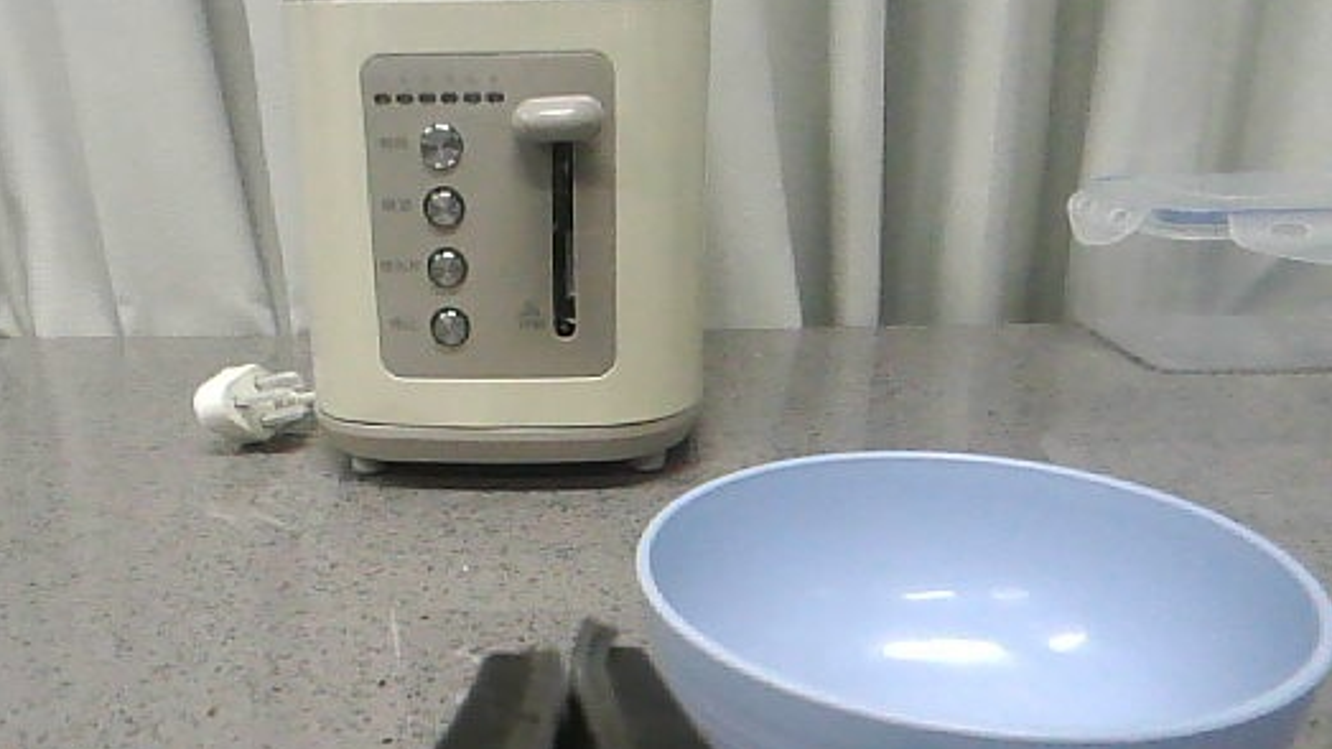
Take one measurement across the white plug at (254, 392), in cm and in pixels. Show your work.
Physical span ≈ 3.2 cm
Edge pixels: (254, 365), (254, 442)
Span in pixels = 442 − 365 = 77 px
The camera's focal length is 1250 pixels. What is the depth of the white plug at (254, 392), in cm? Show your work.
Distance = focal length × physical span ÷ span in pixels = 1250 × 3.2 ÷ 77 = 51.9 cm
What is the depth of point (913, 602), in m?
0.32
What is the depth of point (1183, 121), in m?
0.67
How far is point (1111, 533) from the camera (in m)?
0.30
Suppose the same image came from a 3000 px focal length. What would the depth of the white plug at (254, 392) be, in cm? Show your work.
Distance = focal length × physical span ÷ span in pixels = 3000 × 3.2 ÷ 77 = 124.7 cm
